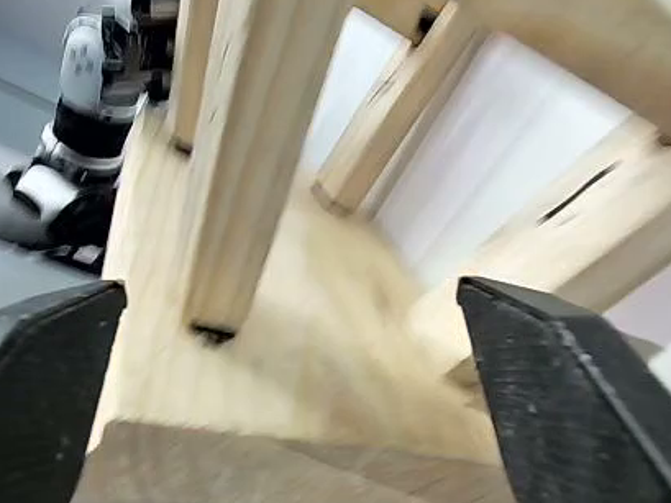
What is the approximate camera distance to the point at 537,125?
0.235m

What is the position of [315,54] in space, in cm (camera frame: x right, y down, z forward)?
(-0.4, -3.7, 9.4)

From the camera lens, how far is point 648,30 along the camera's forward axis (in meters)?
0.131

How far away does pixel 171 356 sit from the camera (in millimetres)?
110

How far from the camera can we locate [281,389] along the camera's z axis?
119 millimetres

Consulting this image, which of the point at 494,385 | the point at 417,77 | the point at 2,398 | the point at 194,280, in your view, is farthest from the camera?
the point at 417,77

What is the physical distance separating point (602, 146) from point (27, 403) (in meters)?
0.179

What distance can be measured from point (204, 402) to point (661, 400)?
0.079 metres

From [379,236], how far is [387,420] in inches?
6.38

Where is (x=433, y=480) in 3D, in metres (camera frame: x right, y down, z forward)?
(0.025, 0.059, 0.131)

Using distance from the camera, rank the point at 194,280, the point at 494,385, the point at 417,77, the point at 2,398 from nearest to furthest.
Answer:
1. the point at 2,398
2. the point at 494,385
3. the point at 194,280
4. the point at 417,77

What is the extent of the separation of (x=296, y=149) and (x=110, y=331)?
0.051 meters

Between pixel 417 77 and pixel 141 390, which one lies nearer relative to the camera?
pixel 141 390

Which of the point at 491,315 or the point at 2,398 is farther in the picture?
the point at 491,315

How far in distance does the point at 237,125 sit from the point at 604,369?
7.3cm

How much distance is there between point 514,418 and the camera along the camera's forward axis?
0.270 feet

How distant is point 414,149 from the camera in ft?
1.001

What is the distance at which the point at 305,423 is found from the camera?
113 millimetres

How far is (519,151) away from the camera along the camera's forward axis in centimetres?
23.8

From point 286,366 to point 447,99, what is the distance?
0.218 meters

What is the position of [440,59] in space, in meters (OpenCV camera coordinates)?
(0.053, -0.099, 0.270)

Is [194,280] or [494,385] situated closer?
[494,385]

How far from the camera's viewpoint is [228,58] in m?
0.095
